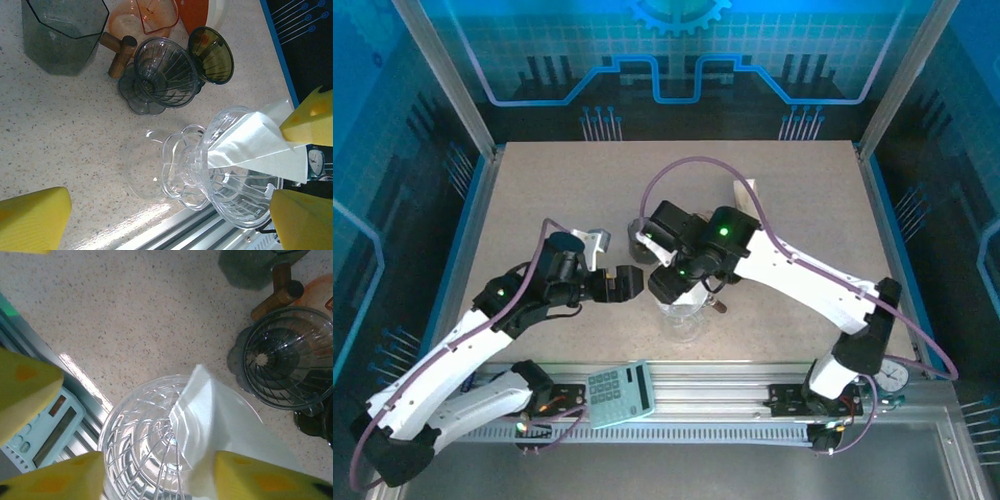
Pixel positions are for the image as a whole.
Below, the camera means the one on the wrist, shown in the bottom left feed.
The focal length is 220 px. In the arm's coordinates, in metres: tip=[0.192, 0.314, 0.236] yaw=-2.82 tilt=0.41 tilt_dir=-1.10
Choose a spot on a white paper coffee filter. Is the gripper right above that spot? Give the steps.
White paper coffee filter: at (221, 423)
Going straight down, the gripper lands at: (168, 397)
Error right in the picture ~ 0.033 m
Error up in the picture ~ 0.010 m (measured in the arm's xy plane; from this camera angle, the point appears below the landing spot)
Picture right, in the arm's axes = (cos(yaw), sin(yaw)) = (cos(-2.82), sin(-2.82)) = (-0.949, -0.316)
Picture up, in the arm's axes = (-sin(yaw), cos(yaw)) = (0.316, -0.949)
Move = error right * picture right + error up * picture up = 0.033 * (-0.949, -0.316) + 0.010 * (0.316, -0.949) = (-0.028, -0.020) m
Goal = tip + move = (0.192, 0.314) + (-0.028, -0.020) = (0.164, 0.294) m
Length of the move = sqrt((-0.028)**2 + (-0.020)**2) = 0.034 m
Lined up (within 0.02 m)? 0.034 >= 0.02, so no
